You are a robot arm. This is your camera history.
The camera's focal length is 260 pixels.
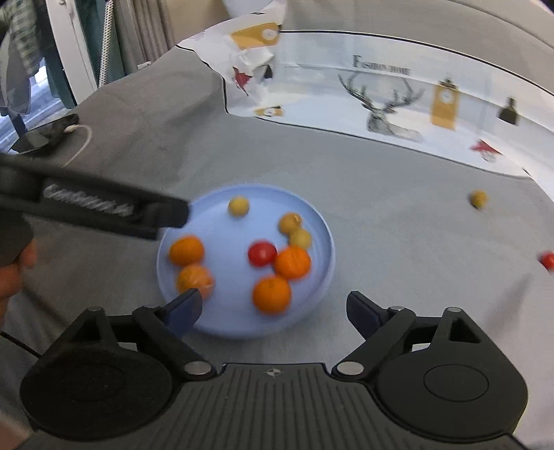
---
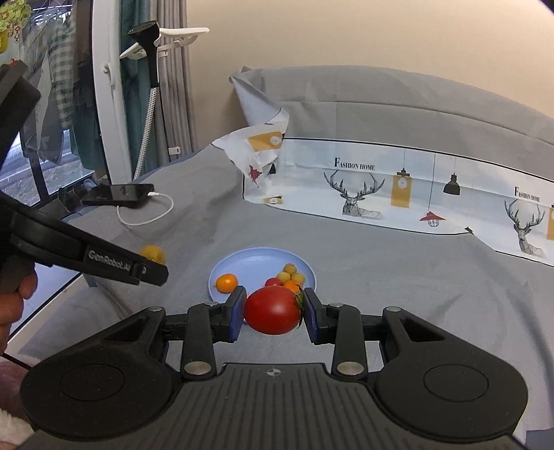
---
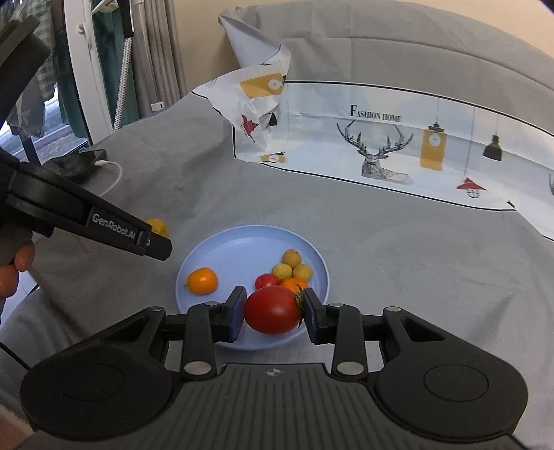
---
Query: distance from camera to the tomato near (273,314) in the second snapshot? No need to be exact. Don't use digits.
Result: twelve centimetres
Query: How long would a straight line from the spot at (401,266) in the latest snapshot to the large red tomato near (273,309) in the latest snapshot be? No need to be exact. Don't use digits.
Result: thirty centimetres
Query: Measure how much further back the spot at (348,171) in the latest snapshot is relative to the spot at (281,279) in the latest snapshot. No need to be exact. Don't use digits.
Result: twenty-two centimetres
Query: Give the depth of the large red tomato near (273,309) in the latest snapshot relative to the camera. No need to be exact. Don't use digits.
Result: twelve centimetres
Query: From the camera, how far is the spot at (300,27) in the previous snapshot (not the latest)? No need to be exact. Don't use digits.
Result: seventy-four centimetres
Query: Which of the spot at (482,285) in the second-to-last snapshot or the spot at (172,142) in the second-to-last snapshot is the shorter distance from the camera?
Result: the spot at (482,285) in the second-to-last snapshot
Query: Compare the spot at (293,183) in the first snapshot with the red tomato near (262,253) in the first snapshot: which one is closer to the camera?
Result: the red tomato near (262,253) in the first snapshot
